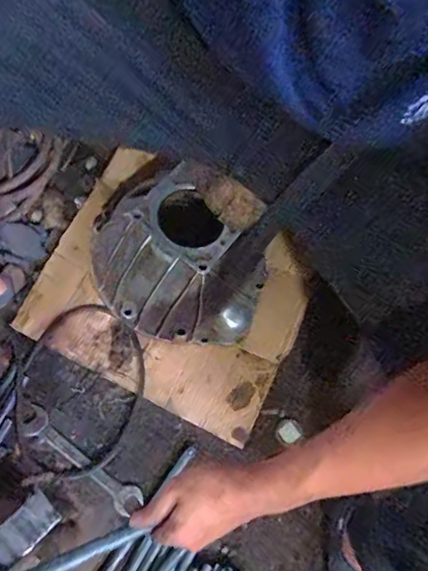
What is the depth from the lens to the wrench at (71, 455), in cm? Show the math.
Edge pixels: (25, 410), (141, 506)
True span parallel to the image plane ≈ 24.3 cm
Span in pixels = √((141 - 25)² + (506 - 410)²) = 151 px
Focal length ≈ 490 px
Distance from the camera = focal length · true span / span in pixels = 490 · 24.3 / 151 = 78.9 cm
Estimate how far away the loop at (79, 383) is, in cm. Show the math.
Edge pixels: (80, 305), (79, 478)
True span parallel to the image plane ≈ 29.0 cm
Span in pixels = √((80 - 79)² + (478 - 305)²) = 173 px
Distance from the camera = focal length · true span / span in pixels = 490 · 29.0 / 173 = 82.1 cm
